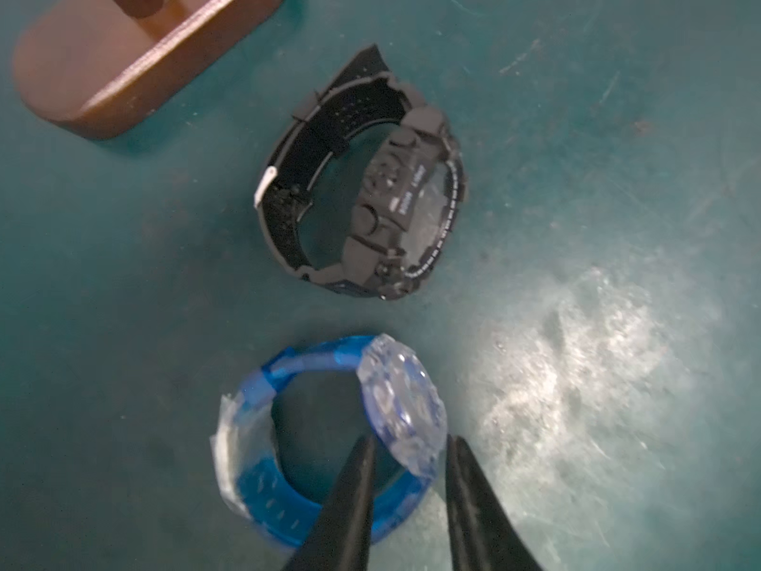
In the frame, are the gripper jaws left or right of the wooden stand @ (x=103, y=58)?

Right.

The black watch is the target. Which way does the wooden stand @ (x=103, y=58) have to move in the image to reach it, right or left?

Right.

If the black watch were pushed to the wooden stand @ (x=103, y=58), would it move closer to the viewer or farther from the viewer?

Farther.

To be placed on the wooden stand @ (x=103, y=58), does the black watch have to go down or up in the frame?

Up.

